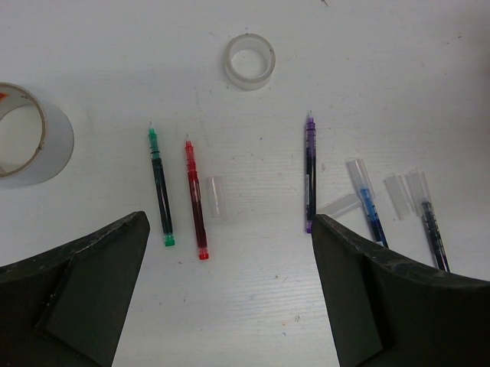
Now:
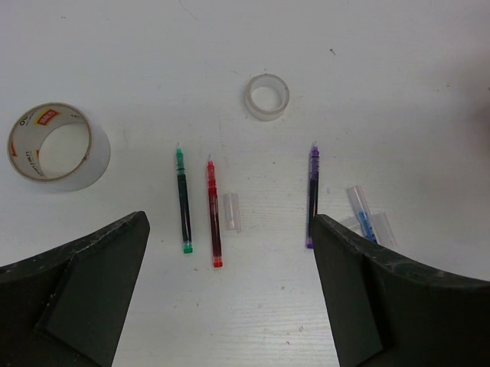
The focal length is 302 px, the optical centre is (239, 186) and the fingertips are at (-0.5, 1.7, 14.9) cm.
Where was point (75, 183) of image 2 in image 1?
[35, 176]
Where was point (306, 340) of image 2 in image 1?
[303, 330]
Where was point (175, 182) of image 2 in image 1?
[149, 167]
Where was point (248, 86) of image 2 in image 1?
[227, 49]
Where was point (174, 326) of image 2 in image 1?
[161, 323]
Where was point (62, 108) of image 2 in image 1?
[8, 90]
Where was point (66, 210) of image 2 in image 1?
[31, 206]
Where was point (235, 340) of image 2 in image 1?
[227, 335]
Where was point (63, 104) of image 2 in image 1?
[7, 84]
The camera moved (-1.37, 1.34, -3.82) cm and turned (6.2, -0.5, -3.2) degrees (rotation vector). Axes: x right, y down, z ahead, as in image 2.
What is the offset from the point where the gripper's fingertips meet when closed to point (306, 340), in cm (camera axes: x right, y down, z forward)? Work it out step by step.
Same point in image 1: (303, 330)
Lens distortion: small
Without the rotation = (303, 330) rotated by (-6.2, 0.5, 3.2) degrees = (300, 377)
Shift in y = 377 - 340 = 37 px
Pixels from centre = 377 - 186 = 191 px
Depth = (focal length * move down - pixels from centre * move ahead) / shift = (302 * 1.34 - 191 * (-3.82)) / 37 = (404.68 - (-729.62)) / 37 = 1134.3 / 37 = 30.7 cm
Right of the camera ≈ 7.0 cm
Down from the camera ≈ 15.8 cm
From the fingertips = (right, down, depth) - fingertips = (7.0, 15.8, 30.7) - (-0.5, 1.7, 14.9) = (7.5, 14.1, 15.8) cm
Is that point where the fingertips would close? no
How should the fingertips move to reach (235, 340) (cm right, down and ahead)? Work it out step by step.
Same point in image 1: (227, 335)
Lens distortion: small
Without the rotation = (227, 335) rotated by (-6.2, 0.5, 3.2) degrees = (219, 377)
Shift in y = 377 - 340 = 37 px
Pixels from centre = 377 - 186 = 191 px
Depth = (focal length * move down - pixels from centre * move ahead) / shift = (302 * 1.34 - 191 * (-3.82)) / 37 = (404.68 - (-729.62)) / 37 = 1134.3 / 37 = 30.7 cm
Right of the camera ≈ -0.4 cm
Down from the camera ≈ 15.8 cm
From the fingertips = (right, down, depth) - fingertips = (-0.4, 15.8, 30.7) - (-0.5, 1.7, 14.9) = (0.1, 14.1, 15.8) cm
Is that point where the fingertips would close? no
